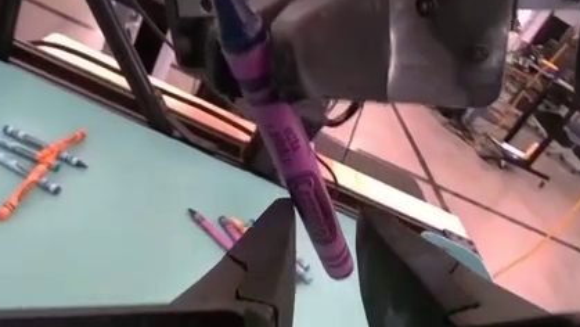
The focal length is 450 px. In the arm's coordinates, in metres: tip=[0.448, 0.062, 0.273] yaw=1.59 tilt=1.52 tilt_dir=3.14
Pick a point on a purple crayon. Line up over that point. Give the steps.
Purple crayon: at (287, 137)
Spot straight below the gripper: below the picture
Error right in the picture ≈ -0.018 m
Error up in the picture ≈ 0.015 m
Picture right, in the arm's axes = (cos(yaw), sin(yaw)) = (cos(1.59), sin(1.59)) = (-0.019, 1.000)
Picture up, in the arm's axes = (-sin(yaw), cos(yaw)) = (-1.000, -0.019)
Move = error right * picture right + error up * picture up = -0.018 * (-0.019, 1.000) + 0.015 * (-1.000, -0.019) = (-0.015, -0.018) m
Goal = tip + move = (0.448, 0.062) + (-0.015, -0.018) = (0.433, 0.044) m
Length of the move = sqrt((-0.015)^2 + (-0.018)^2) = 0.023 m
Lined up before moving (within 0.02 m)? 0.023 >= 0.02, so no
